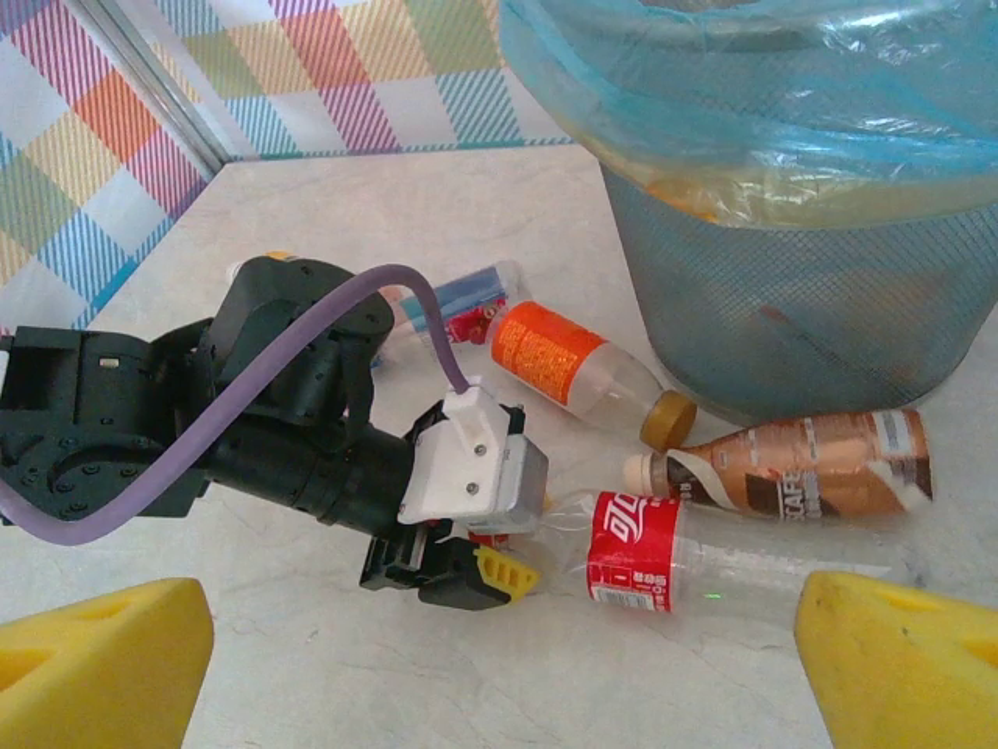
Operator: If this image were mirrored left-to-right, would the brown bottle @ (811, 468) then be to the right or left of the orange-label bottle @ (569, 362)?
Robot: Left
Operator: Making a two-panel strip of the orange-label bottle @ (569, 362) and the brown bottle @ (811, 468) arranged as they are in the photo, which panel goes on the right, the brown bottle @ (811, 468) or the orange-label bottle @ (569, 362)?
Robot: The brown bottle
